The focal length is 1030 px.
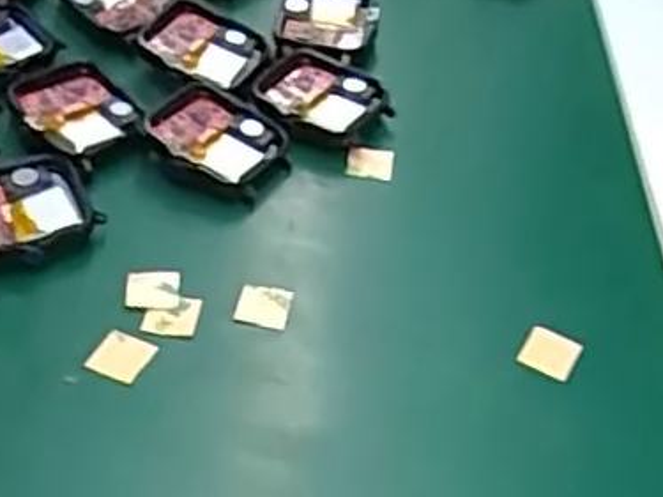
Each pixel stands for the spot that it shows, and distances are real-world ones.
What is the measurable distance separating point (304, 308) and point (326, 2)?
5.96 inches

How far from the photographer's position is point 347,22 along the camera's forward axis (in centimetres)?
41.5

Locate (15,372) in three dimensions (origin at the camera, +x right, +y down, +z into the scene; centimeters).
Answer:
(-9.0, 3.6, 29.9)

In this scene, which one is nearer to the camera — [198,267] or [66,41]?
[198,267]

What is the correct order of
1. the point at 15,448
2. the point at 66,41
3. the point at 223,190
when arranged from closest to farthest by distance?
the point at 15,448, the point at 223,190, the point at 66,41

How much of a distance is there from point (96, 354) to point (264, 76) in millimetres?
132

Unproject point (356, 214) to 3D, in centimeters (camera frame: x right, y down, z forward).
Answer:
(0.8, -1.1, 35.2)

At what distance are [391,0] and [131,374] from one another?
22.2 cm

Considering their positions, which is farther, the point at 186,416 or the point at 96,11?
the point at 96,11

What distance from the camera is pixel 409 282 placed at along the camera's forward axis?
0.349m

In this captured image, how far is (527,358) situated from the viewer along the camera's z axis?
311 millimetres

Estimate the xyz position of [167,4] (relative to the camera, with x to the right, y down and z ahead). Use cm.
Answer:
(-6.3, -9.4, 40.6)

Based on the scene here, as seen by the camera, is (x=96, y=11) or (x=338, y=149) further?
(x=96, y=11)

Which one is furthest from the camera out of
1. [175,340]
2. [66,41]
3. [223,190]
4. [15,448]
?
[66,41]

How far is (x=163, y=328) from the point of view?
31.2 cm

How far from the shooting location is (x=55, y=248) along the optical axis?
31.9 cm

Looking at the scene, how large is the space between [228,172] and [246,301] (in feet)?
0.179

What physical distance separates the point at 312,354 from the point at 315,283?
2.8 cm

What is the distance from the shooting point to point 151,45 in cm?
38.6

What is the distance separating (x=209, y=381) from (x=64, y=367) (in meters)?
0.041

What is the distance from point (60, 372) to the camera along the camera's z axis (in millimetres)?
298

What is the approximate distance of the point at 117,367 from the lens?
30.0cm

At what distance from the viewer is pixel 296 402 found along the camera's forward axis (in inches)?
11.68
